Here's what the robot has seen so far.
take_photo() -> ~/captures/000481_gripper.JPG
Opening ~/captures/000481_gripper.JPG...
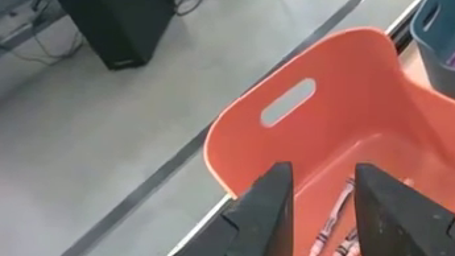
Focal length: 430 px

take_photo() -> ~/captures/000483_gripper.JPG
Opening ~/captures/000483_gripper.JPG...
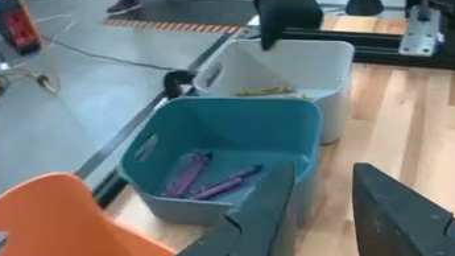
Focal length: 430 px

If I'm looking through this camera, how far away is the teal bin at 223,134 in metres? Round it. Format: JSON {"result_m": 0.5}
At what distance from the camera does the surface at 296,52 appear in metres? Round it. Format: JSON {"result_m": 0.6}
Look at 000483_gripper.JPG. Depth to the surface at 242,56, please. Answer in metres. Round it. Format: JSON {"result_m": 0.6}
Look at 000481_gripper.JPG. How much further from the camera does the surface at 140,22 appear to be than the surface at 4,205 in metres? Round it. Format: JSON {"result_m": 0.3}
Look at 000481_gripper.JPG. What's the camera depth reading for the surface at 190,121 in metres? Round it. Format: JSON {"result_m": 2.0}
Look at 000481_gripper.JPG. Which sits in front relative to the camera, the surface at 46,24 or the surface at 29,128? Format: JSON {"result": "surface at 29,128"}
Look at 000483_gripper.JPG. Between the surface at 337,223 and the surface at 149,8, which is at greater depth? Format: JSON {"result": "surface at 149,8"}
